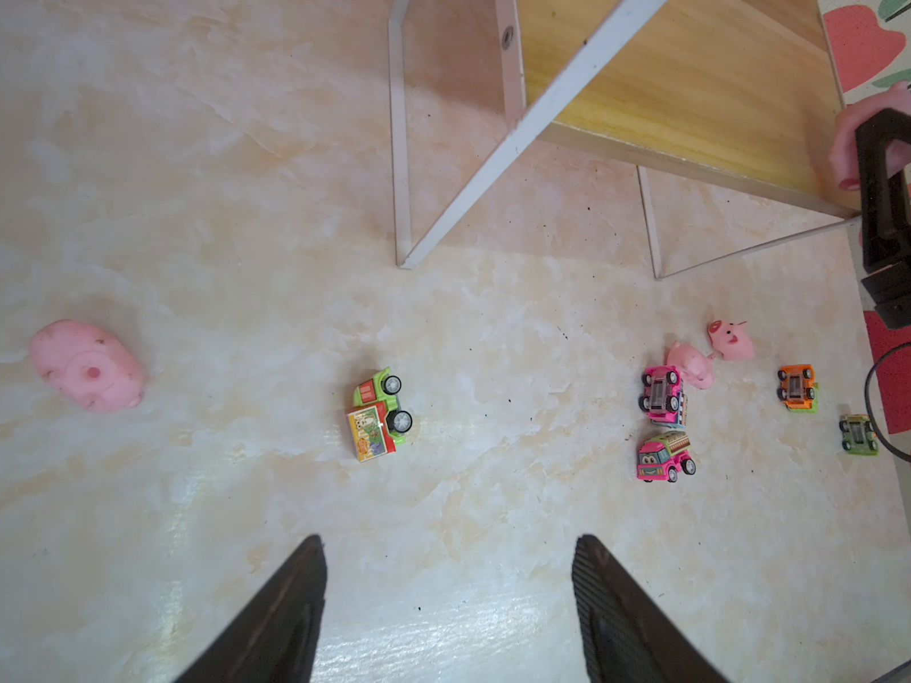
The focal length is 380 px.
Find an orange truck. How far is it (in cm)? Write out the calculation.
Position in the image: (796, 389)
Endpoints: (797, 365), (797, 410)
Apparent size = 410 - 365 = 45 px
Real size ≈ 5.0 cm
Distance from the camera = focal length * real size / apparent size = 380 * 5.0 / 45 = 42.2 cm
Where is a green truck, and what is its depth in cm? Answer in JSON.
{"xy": [381, 413], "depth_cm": 23.7}
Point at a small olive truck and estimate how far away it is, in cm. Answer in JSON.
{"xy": [859, 435], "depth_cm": 49.1}
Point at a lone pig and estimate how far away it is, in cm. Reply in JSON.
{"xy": [86, 367], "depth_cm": 18.5}
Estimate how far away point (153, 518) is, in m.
0.205
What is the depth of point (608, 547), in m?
0.322
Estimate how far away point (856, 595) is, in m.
0.455
